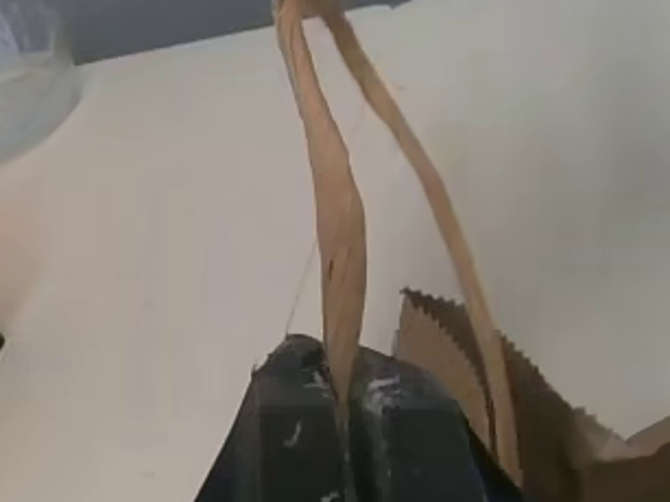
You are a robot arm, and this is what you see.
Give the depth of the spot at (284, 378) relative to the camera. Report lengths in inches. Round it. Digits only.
3

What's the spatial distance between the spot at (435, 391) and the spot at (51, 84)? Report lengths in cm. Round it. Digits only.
66

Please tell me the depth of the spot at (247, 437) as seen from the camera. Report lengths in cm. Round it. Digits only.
7

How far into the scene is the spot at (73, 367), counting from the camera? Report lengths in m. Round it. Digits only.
0.42

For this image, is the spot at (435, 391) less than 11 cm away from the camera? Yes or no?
Yes

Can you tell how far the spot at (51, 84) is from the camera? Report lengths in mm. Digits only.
680

